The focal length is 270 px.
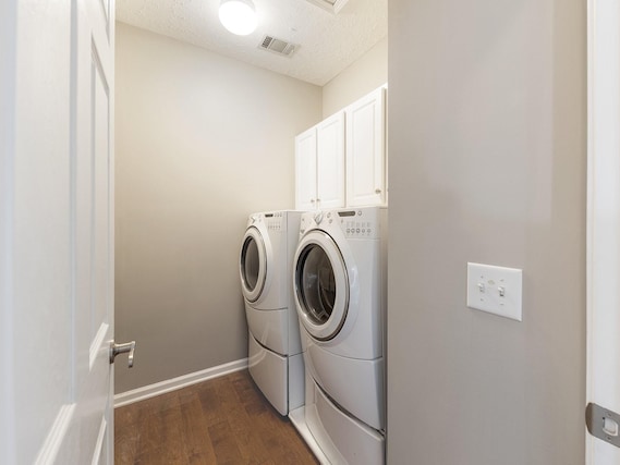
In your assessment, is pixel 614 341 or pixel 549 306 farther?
pixel 549 306

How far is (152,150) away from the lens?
1956 mm

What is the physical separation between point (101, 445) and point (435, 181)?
113 centimetres

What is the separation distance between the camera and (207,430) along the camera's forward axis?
1627 millimetres

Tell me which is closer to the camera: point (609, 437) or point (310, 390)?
point (609, 437)

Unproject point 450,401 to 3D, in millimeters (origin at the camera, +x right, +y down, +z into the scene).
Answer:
(411, 495, 794)

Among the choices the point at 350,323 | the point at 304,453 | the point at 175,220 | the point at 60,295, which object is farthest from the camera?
the point at 175,220

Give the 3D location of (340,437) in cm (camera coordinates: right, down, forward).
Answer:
(15, 99, 130)

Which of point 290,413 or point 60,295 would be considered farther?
point 290,413

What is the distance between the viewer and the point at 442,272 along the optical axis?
805mm

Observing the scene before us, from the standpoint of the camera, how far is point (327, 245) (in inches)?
51.4

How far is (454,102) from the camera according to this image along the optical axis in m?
0.77

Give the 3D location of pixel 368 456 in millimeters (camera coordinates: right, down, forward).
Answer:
(251, 960, 1154)

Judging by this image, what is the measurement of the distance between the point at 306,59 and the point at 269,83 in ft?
1.28

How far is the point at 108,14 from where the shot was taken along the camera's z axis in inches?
28.8

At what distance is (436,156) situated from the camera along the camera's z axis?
2.69ft

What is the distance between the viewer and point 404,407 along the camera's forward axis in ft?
3.09

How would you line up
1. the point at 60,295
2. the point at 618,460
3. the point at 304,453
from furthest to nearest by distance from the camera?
1. the point at 304,453
2. the point at 618,460
3. the point at 60,295

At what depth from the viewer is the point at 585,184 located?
539mm

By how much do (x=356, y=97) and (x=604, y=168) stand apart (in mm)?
2101

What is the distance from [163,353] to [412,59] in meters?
2.33

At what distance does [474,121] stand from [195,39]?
218 centimetres

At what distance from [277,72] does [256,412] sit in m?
2.75
